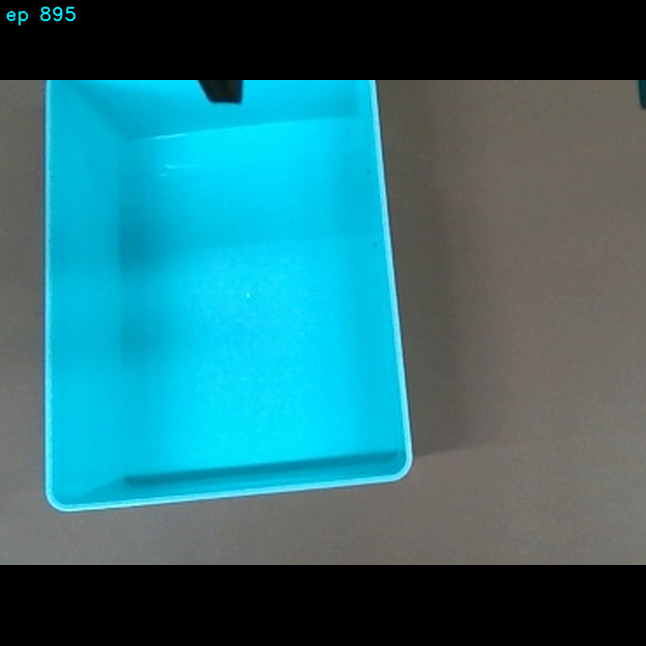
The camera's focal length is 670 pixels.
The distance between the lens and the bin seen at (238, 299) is 56.4 centimeters.
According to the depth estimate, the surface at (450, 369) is 53.4 centimeters from the camera.
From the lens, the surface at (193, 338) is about 56.3 centimeters away.
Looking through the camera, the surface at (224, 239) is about 57.5 centimeters away.
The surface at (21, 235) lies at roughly 60.1 centimeters from the camera.
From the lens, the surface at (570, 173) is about 55.0 centimeters away.
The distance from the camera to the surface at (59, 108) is 50.4 centimeters.
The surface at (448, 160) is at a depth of 56.5 centimeters.
